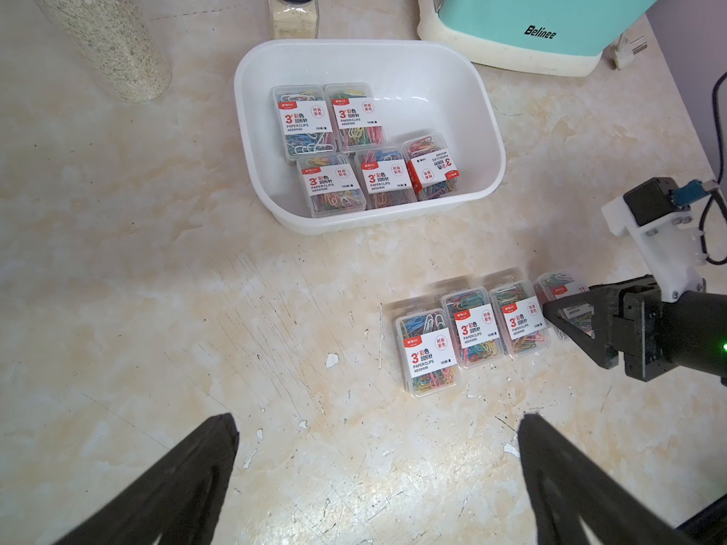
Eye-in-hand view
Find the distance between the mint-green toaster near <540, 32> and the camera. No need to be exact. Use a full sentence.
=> The mint-green toaster near <540, 32> is at a depth of 0.36 meters.
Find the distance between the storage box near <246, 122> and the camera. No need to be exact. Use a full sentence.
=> The storage box near <246, 122> is at a depth of 0.24 meters.
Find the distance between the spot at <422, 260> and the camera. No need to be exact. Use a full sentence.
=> The spot at <422, 260> is at a depth of 0.32 meters.
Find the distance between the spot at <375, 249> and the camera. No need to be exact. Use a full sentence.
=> The spot at <375, 249> is at a depth of 0.31 meters.
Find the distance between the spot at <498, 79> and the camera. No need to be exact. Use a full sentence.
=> The spot at <498, 79> is at a depth of 0.39 meters.
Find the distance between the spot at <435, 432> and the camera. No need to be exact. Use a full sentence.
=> The spot at <435, 432> is at a depth of 0.29 meters.
